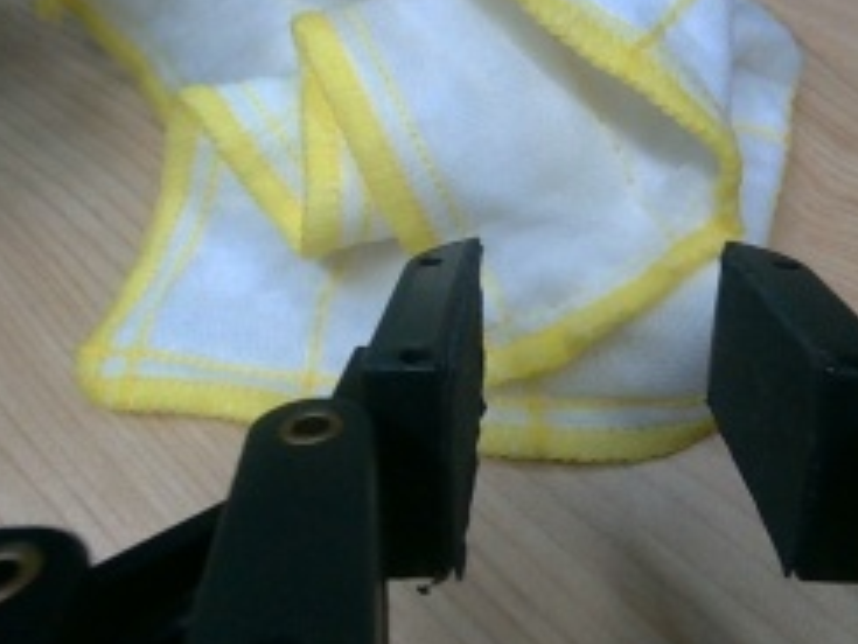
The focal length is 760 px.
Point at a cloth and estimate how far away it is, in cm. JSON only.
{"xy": [450, 54], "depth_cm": 14.7}
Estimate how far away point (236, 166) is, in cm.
15.6
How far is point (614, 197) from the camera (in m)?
0.154
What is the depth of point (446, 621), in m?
0.129
